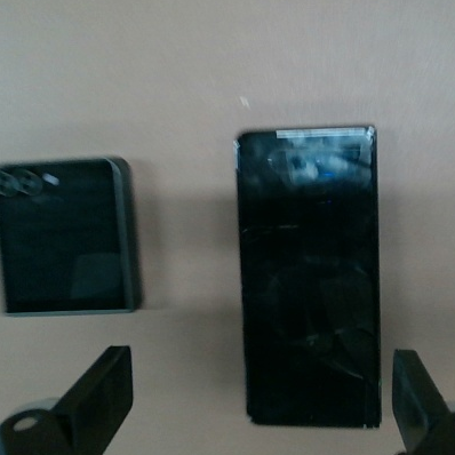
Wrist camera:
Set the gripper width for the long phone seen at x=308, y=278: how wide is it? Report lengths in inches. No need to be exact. 3
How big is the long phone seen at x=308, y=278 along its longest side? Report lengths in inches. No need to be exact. 6
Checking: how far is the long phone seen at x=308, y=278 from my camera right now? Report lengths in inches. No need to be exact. 9
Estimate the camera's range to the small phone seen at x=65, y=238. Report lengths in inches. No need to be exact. 9
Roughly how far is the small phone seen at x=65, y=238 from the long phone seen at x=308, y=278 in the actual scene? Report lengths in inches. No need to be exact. 5
